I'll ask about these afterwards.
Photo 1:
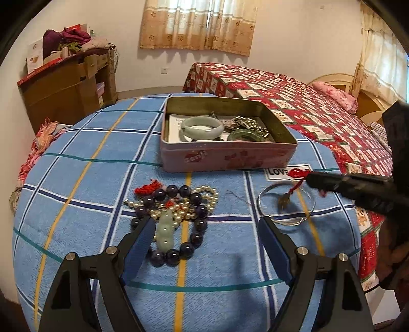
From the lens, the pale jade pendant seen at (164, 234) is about 0.138 m away.
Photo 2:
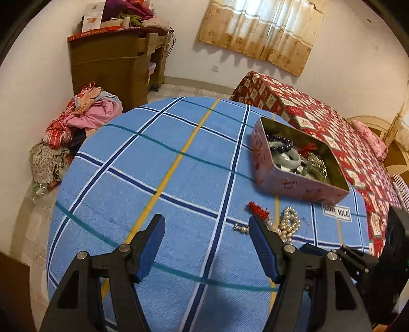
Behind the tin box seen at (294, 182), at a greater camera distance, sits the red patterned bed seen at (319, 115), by 0.549 m.
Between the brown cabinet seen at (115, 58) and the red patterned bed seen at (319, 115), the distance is 1.369 m.
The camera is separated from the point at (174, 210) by 0.168 m.
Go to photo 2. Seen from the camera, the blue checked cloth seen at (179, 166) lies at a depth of 0.211 m.
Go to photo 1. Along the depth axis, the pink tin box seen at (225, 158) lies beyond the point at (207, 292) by 0.092 m.
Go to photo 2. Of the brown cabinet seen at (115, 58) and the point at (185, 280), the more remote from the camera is the brown cabinet seen at (115, 58).
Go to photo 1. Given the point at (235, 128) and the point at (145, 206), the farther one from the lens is the point at (235, 128).
